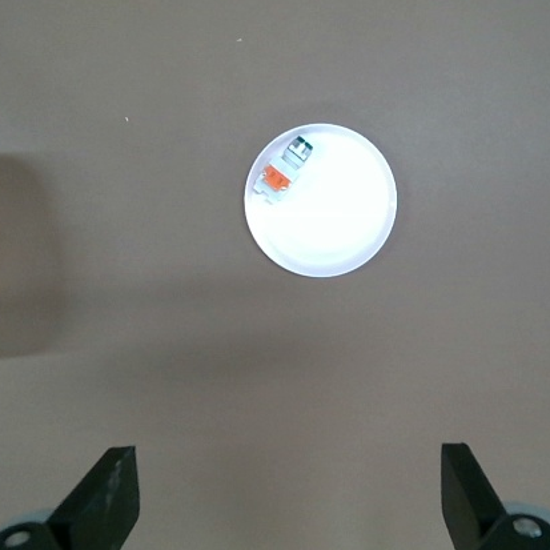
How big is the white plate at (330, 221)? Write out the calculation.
Actual size ≈ 18.4 cm
Opposite edges: (320, 124), (320, 276)
Size in the image = 276 - 124 = 152 px
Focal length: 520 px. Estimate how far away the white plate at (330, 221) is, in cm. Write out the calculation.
Distance from the camera = focal length * actual size / size in the image = 520 * 18.4 / 152 = 62.9 cm
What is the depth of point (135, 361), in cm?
66.7
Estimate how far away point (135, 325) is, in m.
0.661
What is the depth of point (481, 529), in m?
0.114
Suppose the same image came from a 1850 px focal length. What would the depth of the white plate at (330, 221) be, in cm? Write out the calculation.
Distance from the camera = focal length * actual size / size in the image = 1850 * 18.4 / 152 = 223.9 cm
